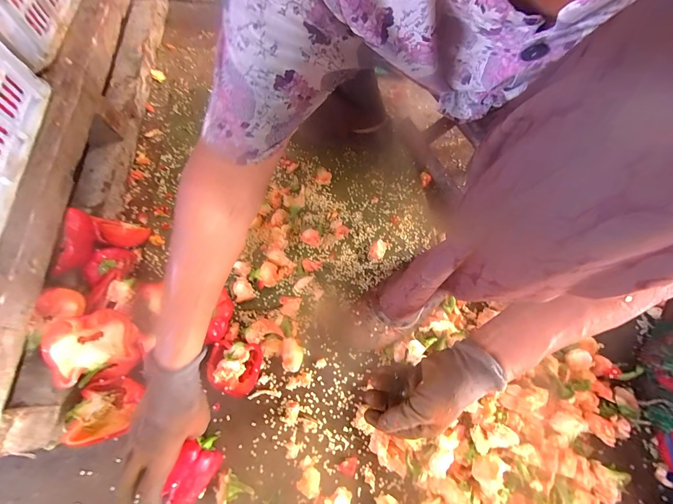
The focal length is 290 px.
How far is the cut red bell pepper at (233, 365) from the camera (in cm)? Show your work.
Edge pixels: (237, 341), (237, 396)
True span ≈ 8.5 cm
Span in pixels = 396 - 341 = 55 px
Distance from the camera = focal length * true span / span in pixels = 290 * 8.5 / 55 = 44.8 cm
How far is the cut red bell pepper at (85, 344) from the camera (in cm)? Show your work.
Edge pixels: (42, 358), (141, 335)
True span ≈ 15.1 cm
Span in pixels = sqrt((141 - 42)^2 + (358 - 335)^2) = 102 px
Distance from the camera = focal length * true span / span in pixels = 290 * 15.1 / 102 = 42.9 cm
